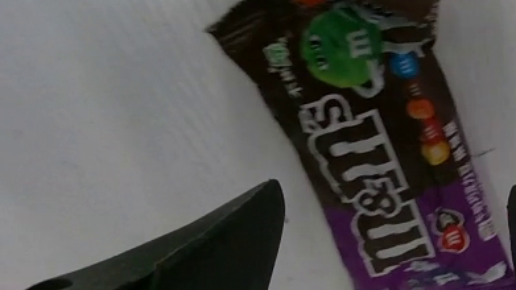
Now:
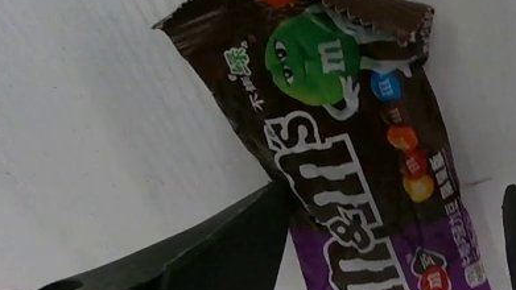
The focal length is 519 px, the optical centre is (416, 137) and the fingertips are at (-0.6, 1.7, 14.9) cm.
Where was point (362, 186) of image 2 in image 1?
[388, 155]
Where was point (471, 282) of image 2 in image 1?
[485, 237]
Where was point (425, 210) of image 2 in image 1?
[442, 172]
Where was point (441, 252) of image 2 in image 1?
[458, 210]
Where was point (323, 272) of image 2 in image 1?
[353, 243]
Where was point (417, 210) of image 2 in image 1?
[436, 173]
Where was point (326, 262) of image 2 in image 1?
[355, 235]
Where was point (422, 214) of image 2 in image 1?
[440, 176]
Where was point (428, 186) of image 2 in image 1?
[444, 151]
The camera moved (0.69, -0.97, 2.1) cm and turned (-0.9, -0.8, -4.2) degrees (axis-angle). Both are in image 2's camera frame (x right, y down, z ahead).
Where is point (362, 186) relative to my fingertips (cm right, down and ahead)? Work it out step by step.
Same point in image 1: (388, 155)
Lens distortion: small
Without the rotation = (388, 155) rotated by (0.9, 0.8, 4.2) degrees = (394, 145)
Shift in y = 145 - 186 = -41 px
Pixels from centre = 145 - 137 = 8 px
Depth = (focal length * move down - pixels from centre * move ahead) / shift = (519 * (-0.97) - 8 * 2.1) / (-41) = (-503.43 - 16.8) / (-41) = -520.23 / (-41) = 12.7 cm
Right of the camera = (x - centre x) * depth / focal length = (362 - 416) * 12.7 / 519 = -1.3 cm
Down from the camera = (y - centre y) * depth / focal length = (186 - 137) * 12.7 / 519 = 1.2 cm
Offset = (right, down, depth) - fingertips = (-1.3, 1.2, 12.7) - (-0.6, 1.7, 14.9) = (-0.7, -0.5, -2.2) cm
Between the fingers? no
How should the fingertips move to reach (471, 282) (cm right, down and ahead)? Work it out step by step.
Same point in image 1: (485, 237)
Lens distortion: small
Without the rotation = (485, 237) rotated by (0.9, 0.8, 4.2) degrees = (485, 234)
Shift in y = 234 - 282 = -48 px
Pixels from centre = 234 - 137 = 97 px
Depth = (focal length * move down - pixels from centre * move ahead) / shift = (519 * (-0.97) - 97 * 2.1) / (-48) = (-503.43 - 203.7) / (-48) = -707.13 / (-48) = 14.7 cm
Right of the camera = (x - centre x) * depth / focal length = (471 - 416) * 14.7 / 519 = 1.6 cm
Down from the camera = (y - centre y) * depth / focal length = (282 - 137) * 14.7 / 519 = 4.1 cm
Offset = (right, down, depth) - fingertips = (1.6, 4.1, 14.7) - (-0.6, 1.7, 14.9) = (2.2, 2.4, -0.2) cm
Between the fingers? maybe
